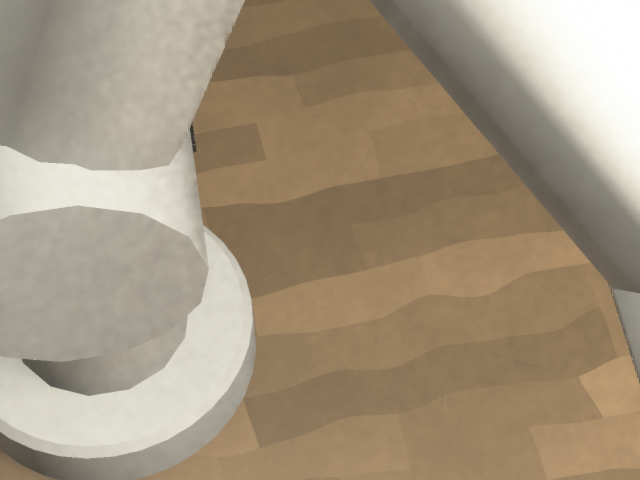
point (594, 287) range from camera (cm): 76
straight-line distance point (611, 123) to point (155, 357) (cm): 35
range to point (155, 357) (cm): 69
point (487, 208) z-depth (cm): 79
